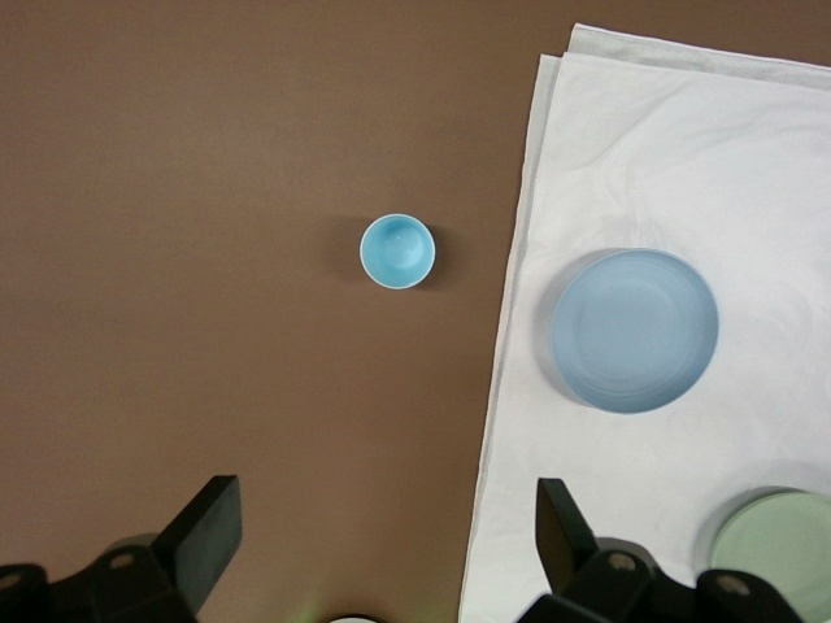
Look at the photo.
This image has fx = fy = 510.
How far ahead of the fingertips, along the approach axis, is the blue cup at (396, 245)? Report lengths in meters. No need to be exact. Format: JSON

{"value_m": 0.43}

